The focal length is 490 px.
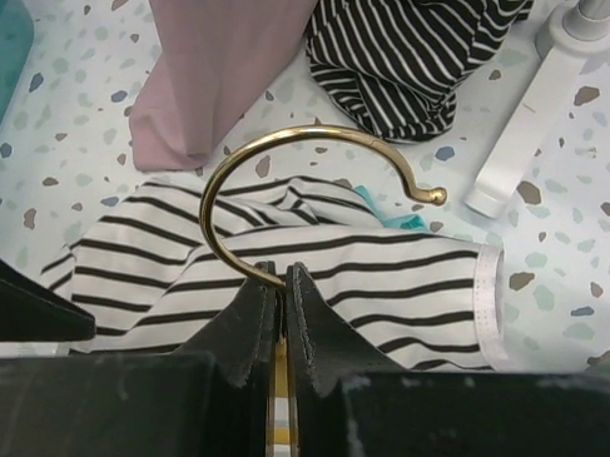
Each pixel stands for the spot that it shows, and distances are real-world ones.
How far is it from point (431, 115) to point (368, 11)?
10.0 cm

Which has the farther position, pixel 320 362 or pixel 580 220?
pixel 580 220

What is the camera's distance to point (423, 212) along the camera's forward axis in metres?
0.390

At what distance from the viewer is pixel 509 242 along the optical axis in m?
0.378

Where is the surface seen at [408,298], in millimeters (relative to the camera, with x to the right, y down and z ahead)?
(55, 37, 265)

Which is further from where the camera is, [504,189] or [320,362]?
[504,189]

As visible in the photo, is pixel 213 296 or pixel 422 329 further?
pixel 213 296

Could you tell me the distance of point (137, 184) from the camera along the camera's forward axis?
41.5 cm

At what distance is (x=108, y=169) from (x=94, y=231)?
12.1cm

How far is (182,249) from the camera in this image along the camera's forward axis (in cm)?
33.9

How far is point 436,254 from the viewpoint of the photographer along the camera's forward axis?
273 mm

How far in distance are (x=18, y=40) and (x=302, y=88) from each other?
0.889 feet

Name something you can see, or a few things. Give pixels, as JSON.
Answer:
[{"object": "hanger", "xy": [307, 130]}]

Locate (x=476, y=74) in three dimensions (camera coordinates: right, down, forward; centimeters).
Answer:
(14.7, -13.2, 42.3)

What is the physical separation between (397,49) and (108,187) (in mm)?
261

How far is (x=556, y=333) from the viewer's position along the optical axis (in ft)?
1.169

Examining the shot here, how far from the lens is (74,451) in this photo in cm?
3.0

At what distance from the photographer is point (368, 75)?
359 mm
